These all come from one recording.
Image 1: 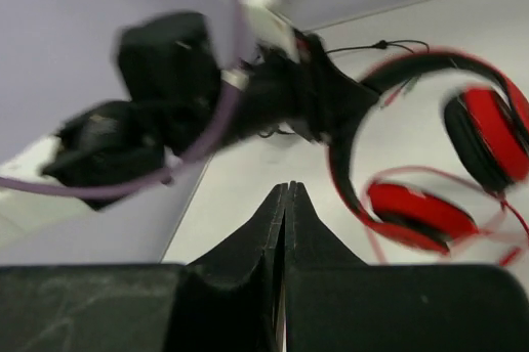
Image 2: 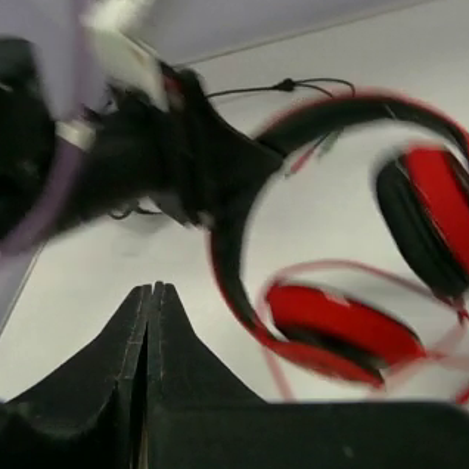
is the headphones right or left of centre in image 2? Right
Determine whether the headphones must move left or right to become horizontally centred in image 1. Left
